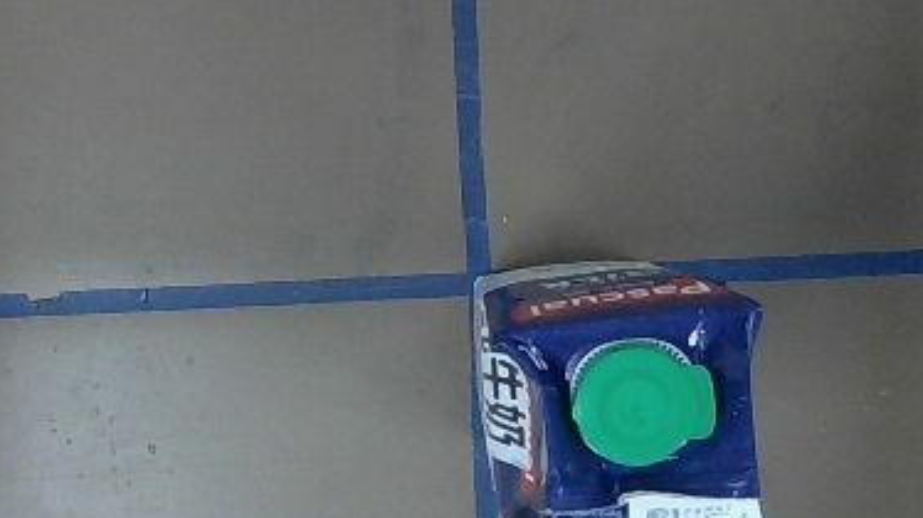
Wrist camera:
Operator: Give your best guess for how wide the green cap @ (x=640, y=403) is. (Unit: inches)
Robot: 1.4
